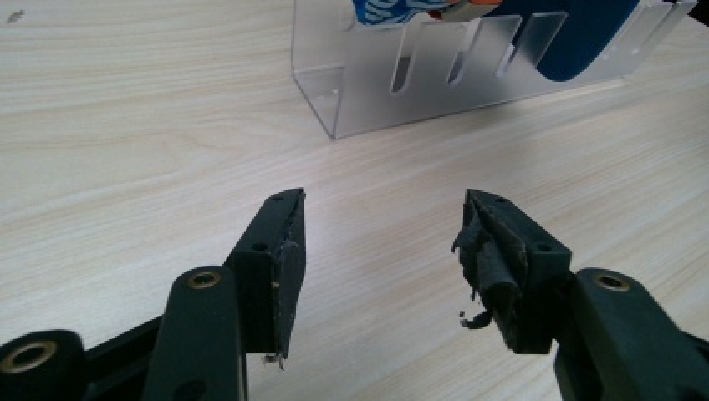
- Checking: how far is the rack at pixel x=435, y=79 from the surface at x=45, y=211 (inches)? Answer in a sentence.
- They're about 7.7 inches apart.
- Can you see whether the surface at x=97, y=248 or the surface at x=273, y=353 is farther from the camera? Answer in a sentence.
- The surface at x=97, y=248 is the farther one.
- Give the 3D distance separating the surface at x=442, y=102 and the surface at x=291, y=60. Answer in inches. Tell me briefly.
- Around 3.9 inches.
